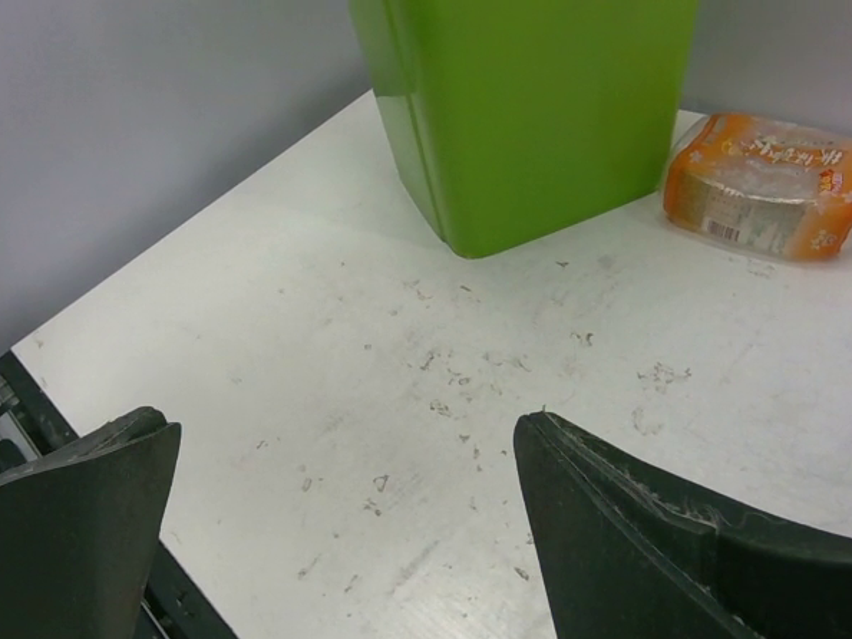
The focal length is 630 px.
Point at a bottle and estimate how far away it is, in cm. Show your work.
Position in the image: (779, 187)
Opposite edges: (791, 259), (823, 132)
Apparent span = √((823 − 791)² + (259 − 132)²) = 131 px
Actual span ≈ 11.0 cm
Depth = focal length × actual span / apparent span = 630 × 11.0 / 131 = 52.9 cm
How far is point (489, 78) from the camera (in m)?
0.477
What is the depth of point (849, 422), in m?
0.412
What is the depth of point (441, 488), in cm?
45.7
